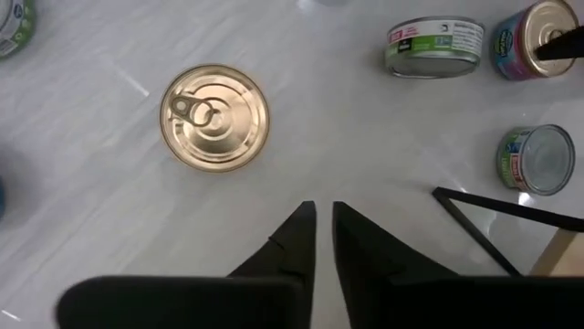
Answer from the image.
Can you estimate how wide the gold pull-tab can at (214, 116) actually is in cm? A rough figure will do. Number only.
8
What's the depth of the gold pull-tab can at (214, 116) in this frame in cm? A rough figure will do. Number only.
23
